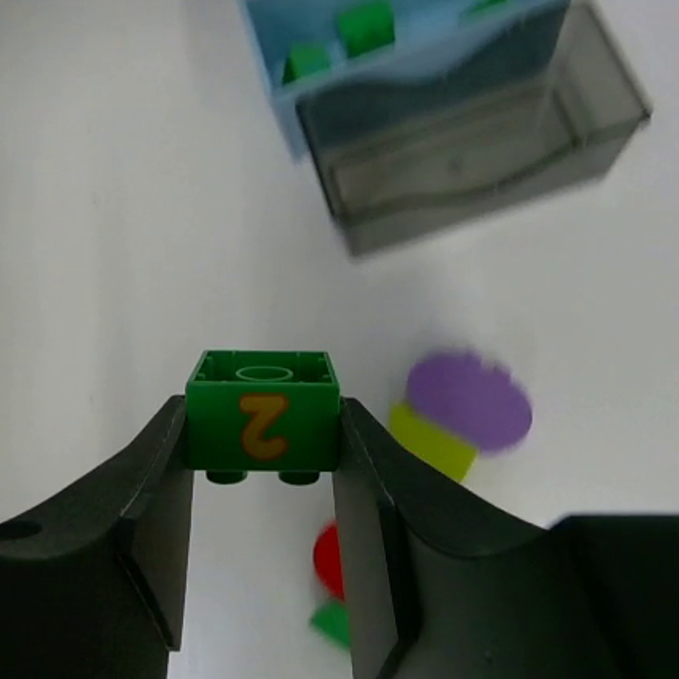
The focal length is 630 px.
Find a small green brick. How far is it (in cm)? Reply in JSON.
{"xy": [365, 26], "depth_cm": 37.6}
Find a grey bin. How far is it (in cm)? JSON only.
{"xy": [539, 112], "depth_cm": 37.2}
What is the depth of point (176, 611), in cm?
10.8
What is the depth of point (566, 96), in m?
0.36
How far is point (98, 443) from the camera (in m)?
0.38
